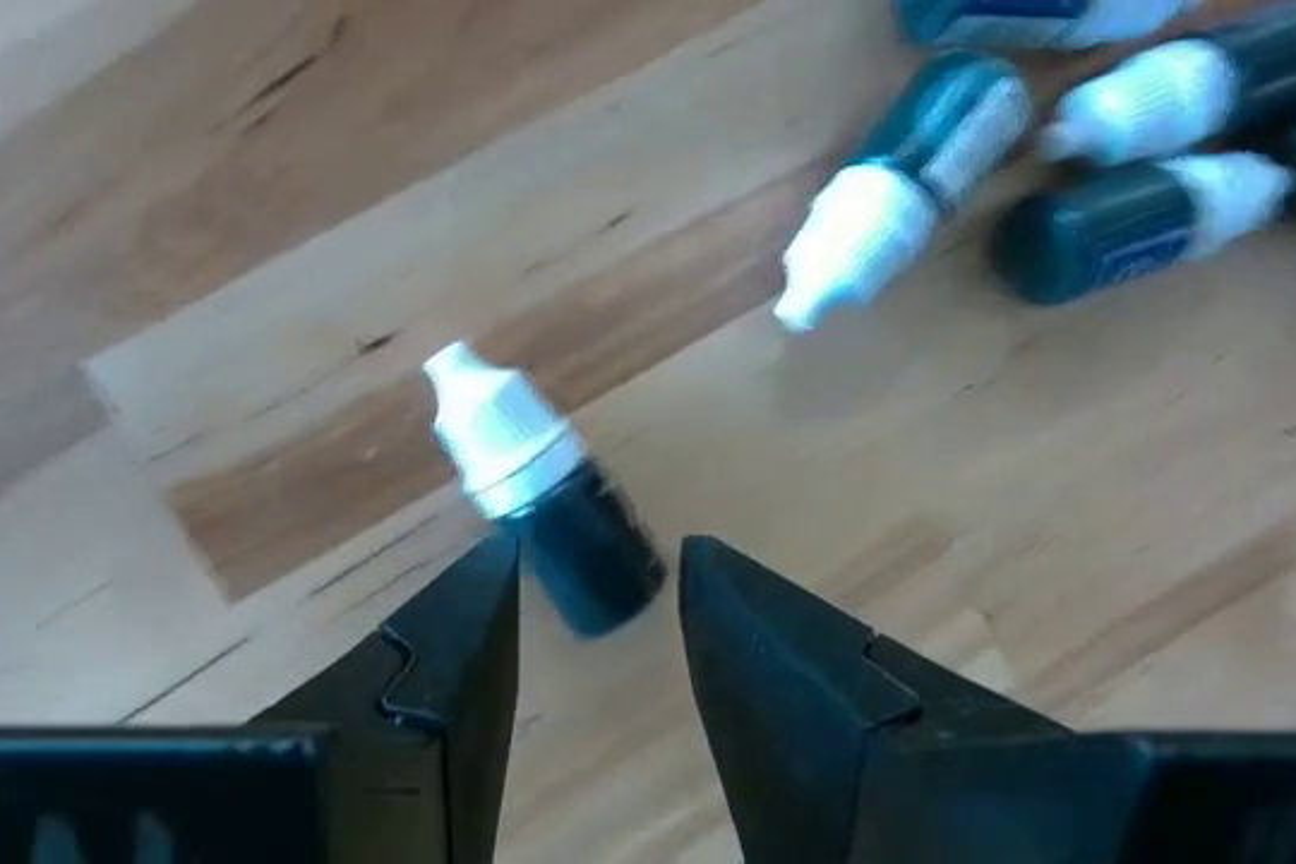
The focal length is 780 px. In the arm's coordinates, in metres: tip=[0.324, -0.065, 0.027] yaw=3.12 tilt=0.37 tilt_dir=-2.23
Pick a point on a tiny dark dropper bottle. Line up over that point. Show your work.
Tiny dark dropper bottle: pixel (538, 488)
Spot straight below the gripper: (595, 561)
Error right in the picture ~ -0.008 m
Error up in the picture ~ 0.012 m
Picture right, in the arm's axes = (cos(yaw), sin(yaw)) = (cos(3.12), sin(3.12)) = (-1.000, 0.022)
Picture up, in the arm's axes = (-sin(yaw), cos(yaw)) = (-0.022, -1.000)
Move = error right * picture right + error up * picture up = -0.008 * (-1.000, 0.022) + 0.012 * (-0.022, -1.000) = (0.008, -0.012) m
Goal = tip + move = (0.324, -0.065) + (0.008, -0.012) = (0.332, -0.077) m
Length of the move = sqrt(0.008**2 + (-0.012)**2) = 0.014 m
Lined up before the move (within 0.02 m)? 0.014 < 0.02, so yes
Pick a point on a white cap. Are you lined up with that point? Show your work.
White cap: pixel (512, 442)
Spot straight below the gripper: (595, 561)
Error right in the picture ~ -0.012 m
Error up in the picture ~ 0.018 m
Picture right, in the arm's axes = (cos(yaw), sin(yaw)) = (cos(3.12), sin(3.12)) = (-1.000, 0.022)
Picture up, in the arm's axes = (-sin(yaw), cos(yaw)) = (-0.022, -1.000)
Move = error right * picture right + error up * picture up = -0.012 * (-1.000, 0.022) + 0.018 * (-0.022, -1.000) = (0.012, -0.018) m
Goal = tip + move = (0.324, -0.065) + (0.012, -0.018) = (0.336, -0.083) m
Length of the move = sqrt(0.012**2 + (-0.018)**2) = 0.022 m
Lined up (within 0.02 m)? 0.022 >= 0.02, so no
